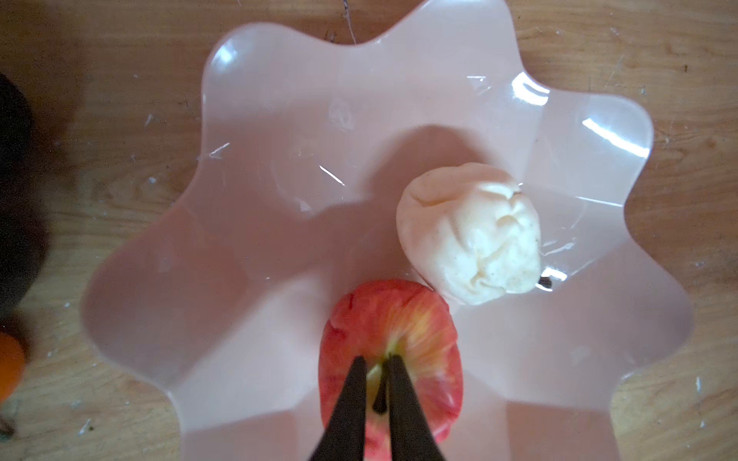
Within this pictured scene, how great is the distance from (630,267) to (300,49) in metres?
0.20

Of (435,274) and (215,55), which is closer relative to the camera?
(215,55)

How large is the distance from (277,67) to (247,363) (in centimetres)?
12.5

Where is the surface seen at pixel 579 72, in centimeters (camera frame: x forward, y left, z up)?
(19.4, -15.3, 10.5)

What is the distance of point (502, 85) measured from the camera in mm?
130

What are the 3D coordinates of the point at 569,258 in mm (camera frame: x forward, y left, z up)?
(156, -116, -21)

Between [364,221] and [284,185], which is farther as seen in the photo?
[364,221]

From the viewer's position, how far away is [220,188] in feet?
0.36

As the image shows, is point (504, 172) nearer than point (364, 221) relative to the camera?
Yes

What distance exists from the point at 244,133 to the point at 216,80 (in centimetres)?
2.0

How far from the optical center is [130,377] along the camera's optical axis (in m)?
0.15

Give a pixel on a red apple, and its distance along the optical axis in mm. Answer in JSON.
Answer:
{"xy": [422, 319], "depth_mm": 104}

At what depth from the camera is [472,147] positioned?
0.496 feet

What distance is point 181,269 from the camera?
0.10 m

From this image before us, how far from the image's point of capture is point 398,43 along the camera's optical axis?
0.378 ft

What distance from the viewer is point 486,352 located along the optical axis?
0.550 feet

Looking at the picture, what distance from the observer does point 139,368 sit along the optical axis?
95 mm

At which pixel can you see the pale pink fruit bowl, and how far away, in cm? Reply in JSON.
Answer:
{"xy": [280, 119], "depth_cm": 11.3}

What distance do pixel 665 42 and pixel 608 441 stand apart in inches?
10.93
